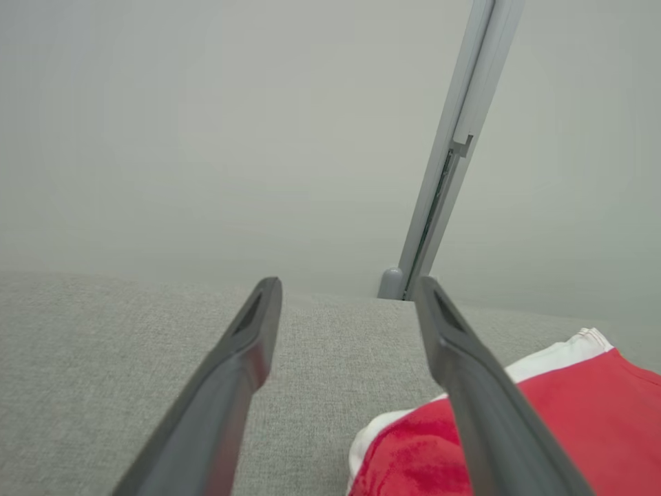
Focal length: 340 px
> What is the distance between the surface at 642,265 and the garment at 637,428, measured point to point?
approx. 64.4 centimeters
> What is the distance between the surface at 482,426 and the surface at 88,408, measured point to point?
approx. 20.9 centimeters
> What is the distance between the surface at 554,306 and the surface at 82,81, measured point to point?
approx. 92.8 centimeters
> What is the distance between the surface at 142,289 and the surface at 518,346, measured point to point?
approx. 33.9 centimeters
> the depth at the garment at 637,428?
approx. 19.5 centimeters
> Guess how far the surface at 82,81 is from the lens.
approx. 49.5 centimeters
